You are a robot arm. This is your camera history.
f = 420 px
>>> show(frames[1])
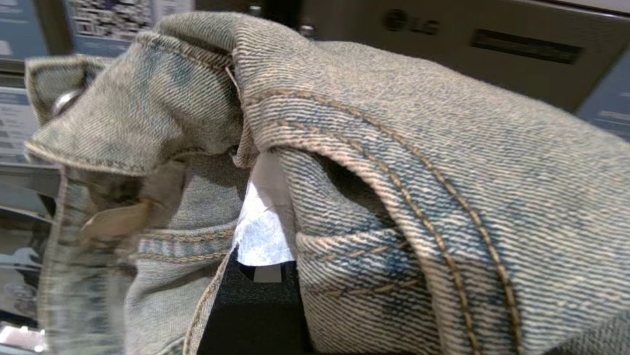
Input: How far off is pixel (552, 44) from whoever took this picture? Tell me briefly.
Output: It's roughly 31.1 centimeters from the lens.
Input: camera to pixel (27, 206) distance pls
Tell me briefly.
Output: I'd estimate 49.6 centimeters.
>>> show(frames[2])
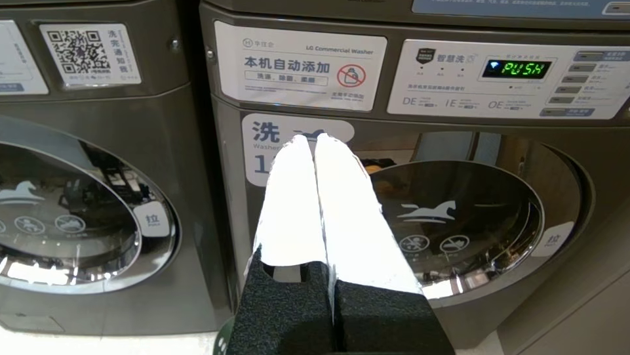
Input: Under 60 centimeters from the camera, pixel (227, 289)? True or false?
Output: False
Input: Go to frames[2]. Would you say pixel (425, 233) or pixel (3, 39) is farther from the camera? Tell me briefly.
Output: That's pixel (425, 233).
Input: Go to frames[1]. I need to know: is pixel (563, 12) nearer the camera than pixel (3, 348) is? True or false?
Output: True
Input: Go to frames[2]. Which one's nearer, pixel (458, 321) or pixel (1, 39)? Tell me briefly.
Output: Pixel (1, 39).
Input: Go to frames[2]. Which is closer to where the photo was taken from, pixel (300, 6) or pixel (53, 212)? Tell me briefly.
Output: The closer one is pixel (300, 6).
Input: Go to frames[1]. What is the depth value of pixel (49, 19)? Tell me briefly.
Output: About 31.5 centimeters from the camera.
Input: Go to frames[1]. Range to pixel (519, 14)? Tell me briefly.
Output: Estimated at 29.8 centimeters.
